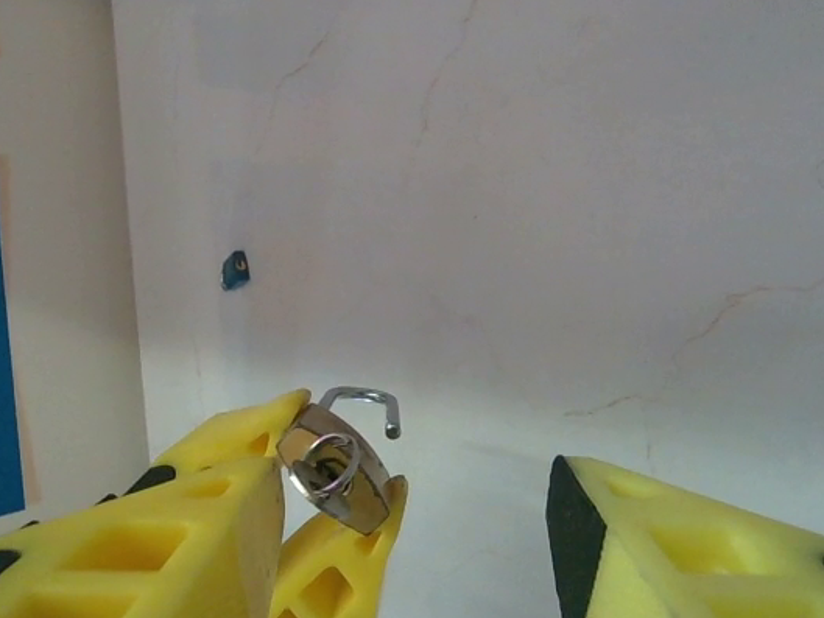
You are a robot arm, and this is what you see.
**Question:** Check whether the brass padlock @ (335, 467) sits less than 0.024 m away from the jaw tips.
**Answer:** no

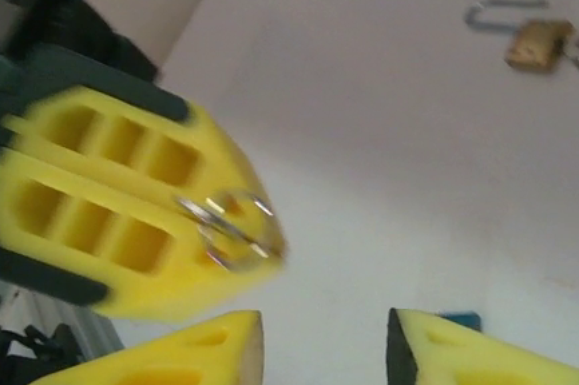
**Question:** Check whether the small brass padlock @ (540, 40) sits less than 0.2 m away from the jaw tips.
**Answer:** no

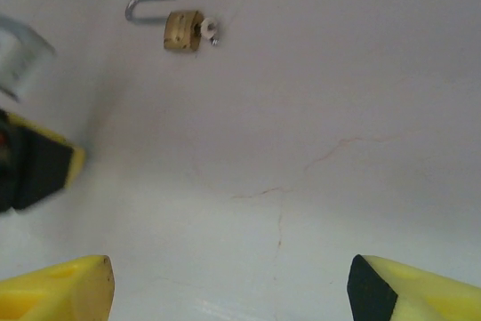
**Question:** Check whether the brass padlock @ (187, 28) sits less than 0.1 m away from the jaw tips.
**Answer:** no

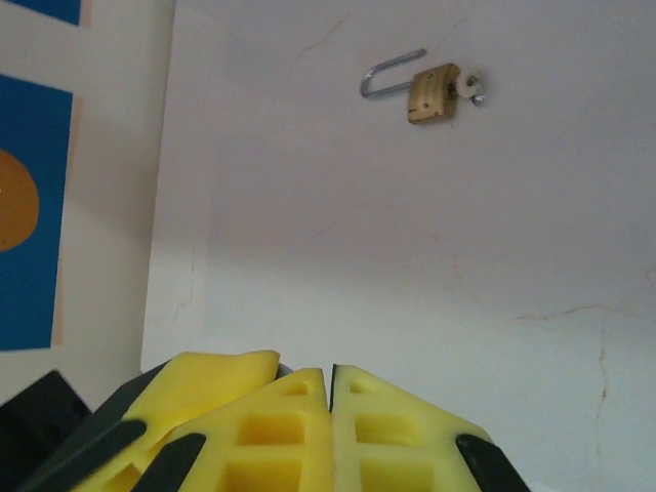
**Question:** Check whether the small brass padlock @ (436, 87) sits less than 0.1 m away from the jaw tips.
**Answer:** no

